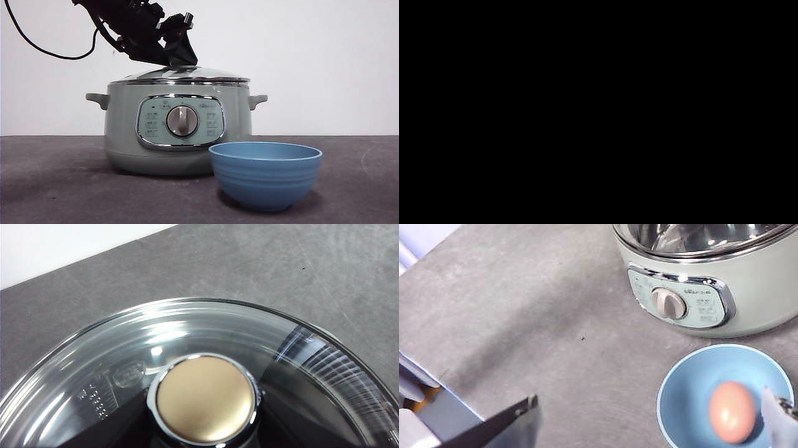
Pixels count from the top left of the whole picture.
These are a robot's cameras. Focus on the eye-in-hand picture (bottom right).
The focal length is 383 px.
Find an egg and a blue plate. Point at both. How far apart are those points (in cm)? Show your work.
Egg: at (732, 412), depth ≈ 35.1 cm
Blue plate: at (674, 409), depth ≈ 37.1 cm
Gap in the image plane ≈ 5.2 cm
Depth gap = 37.1 - 35.1 = 2.0 cm
Distance = √(gap in the image plane² + depth gap²) = √(5.2² + 2.0²) = 5.6 cm
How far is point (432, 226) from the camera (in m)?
1.37
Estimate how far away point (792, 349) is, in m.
0.42
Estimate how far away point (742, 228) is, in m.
0.51
